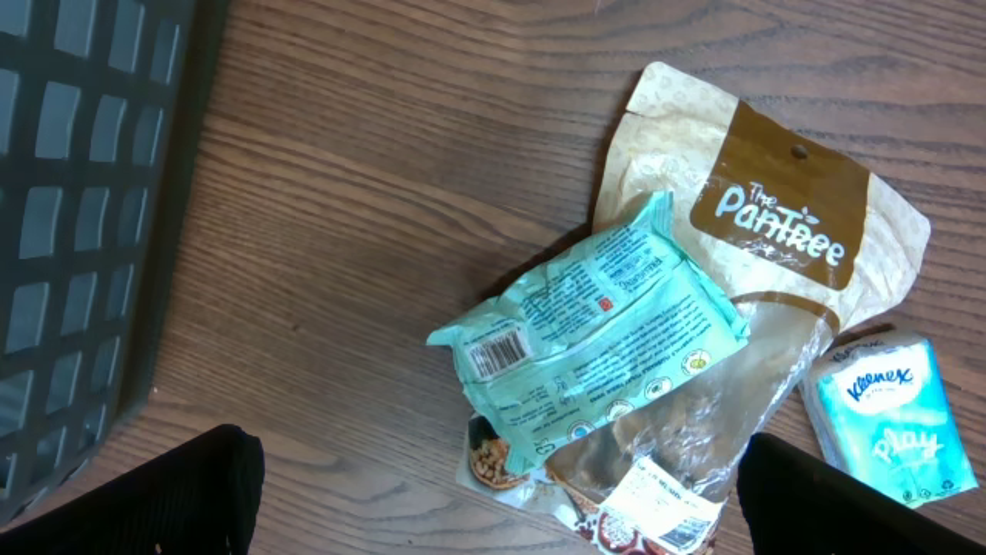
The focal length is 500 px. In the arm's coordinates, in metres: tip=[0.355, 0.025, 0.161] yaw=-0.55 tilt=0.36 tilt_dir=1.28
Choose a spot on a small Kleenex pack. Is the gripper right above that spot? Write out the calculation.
Small Kleenex pack: at (871, 387)
Where the gripper would land: (520, 321)
Offset right in the picture ≈ 0.157 m
Offset up in the picture ≈ -0.027 m
Picture right, in the arm's axes = (cos(yaw), sin(yaw)) = (cos(-0.55), sin(-0.55)) = (0.853, -0.523)
Picture up, in the arm's axes = (-sin(yaw), cos(yaw)) = (0.523, 0.853)
Move = offset right × picture right + offset up × picture up = 0.157 × (0.853, -0.523) + (-0.027) × (0.523, 0.853) = (0.120, -0.105) m
Target = tip + move = (0.355, 0.025) + (0.120, -0.105) = (0.475, -0.080) m
Length of the move = √(0.120² + (-0.105)²) = 0.159 m
Lined up (within 0.02 m)? 0.159 ≥ 0.02, so no
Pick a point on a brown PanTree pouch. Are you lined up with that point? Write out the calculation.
Brown PanTree pouch: at (803, 233)
Where the gripper would land: (520, 321)
Offset right in the picture ≈ 0.117 m
Offset up in the picture ≈ 0.041 m
Picture right, in the arm's axes = (cos(yaw), sin(yaw)) = (cos(-0.55), sin(-0.55)) = (0.853, -0.523)
Picture up, in the arm's axes = (-sin(yaw), cos(yaw)) = (0.523, 0.853)
Move = offset right × picture right + offset up × picture up = 0.117 × (0.853, -0.523) + 0.041 × (0.523, 0.853) = (0.121, -0.026) m
Target = tip + move = (0.355, 0.025) + (0.121, -0.026) = (0.476, -0.001) m
Length of the move = √(0.121² + (-0.026)²) = 0.124 m
Lined up (within 0.02 m)? 0.124 ≥ 0.02, so no
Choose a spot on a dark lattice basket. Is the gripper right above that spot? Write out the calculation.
Dark lattice basket: at (108, 60)
Where the gripper would land: (520, 321)
Offset right in the picture ≈ -0.152 m
Offset up in the picture ≈ 0.103 m
Picture right, in the arm's axes = (cos(yaw), sin(yaw)) = (cos(-0.55), sin(-0.55)) = (0.853, -0.523)
Picture up, in the arm's axes = (-sin(yaw), cos(yaw)) = (0.523, 0.853)
Move = offset right × picture right + offset up × picture up = -0.152 × (0.853, -0.523) + 0.103 × (0.523, 0.853) = (-0.076, 0.167) m
Target = tip + move = (0.355, 0.025) + (-0.076, 0.167) = (0.279, 0.192) m
Length of the move = √((-0.076)² + 0.167²) = 0.183 m
Lined up (within 0.02 m)? 0.183 ≥ 0.02, so no
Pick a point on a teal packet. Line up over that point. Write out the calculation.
Teal packet: at (613, 321)
Where the gripper would land: (520, 321)
Offset right in the picture ≈ 0.041 m
Offset up in the picture ≈ 0.003 m
Picture right, in the arm's axes = (cos(yaw), sin(yaw)) = (cos(-0.55), sin(-0.55)) = (0.853, -0.523)
Picture up, in the arm's axes = (-sin(yaw), cos(yaw)) = (0.523, 0.853)
Move = offset right × picture right + offset up × picture up = 0.041 × (0.853, -0.523) + 0.003 × (0.523, 0.853) = (0.037, -0.019) m
Target = tip + move = (0.355, 0.025) + (0.037, -0.019) = (0.392, 0.006) m
Length of the move = √(0.037² + (-0.019)²) = 0.042 m
Already lined up (within 0.02 m)? 0.042 ≥ 0.02, so no
